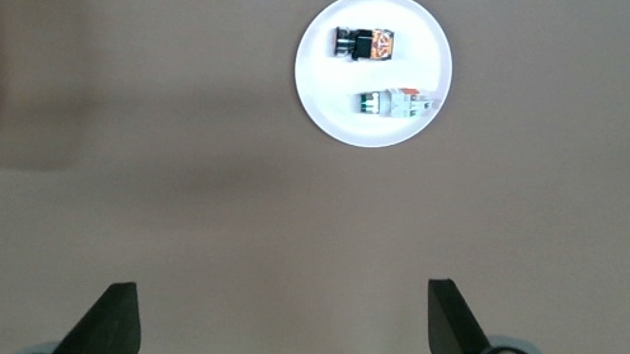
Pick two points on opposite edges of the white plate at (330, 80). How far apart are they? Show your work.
Actual size ≈ 18.6 cm
Edges: (295, 69), (451, 69)
Apparent size = 451 − 295 = 156 px
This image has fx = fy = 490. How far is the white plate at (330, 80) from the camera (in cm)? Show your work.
Depth = focal length × actual size / apparent size = 490 × 18.6 / 156 = 58.4 cm
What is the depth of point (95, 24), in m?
0.581
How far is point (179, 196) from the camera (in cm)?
62.2
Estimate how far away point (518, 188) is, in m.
0.625
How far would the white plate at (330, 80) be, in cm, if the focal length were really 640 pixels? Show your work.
Depth = focal length × actual size / apparent size = 640 × 18.6 / 156 = 76.3 cm
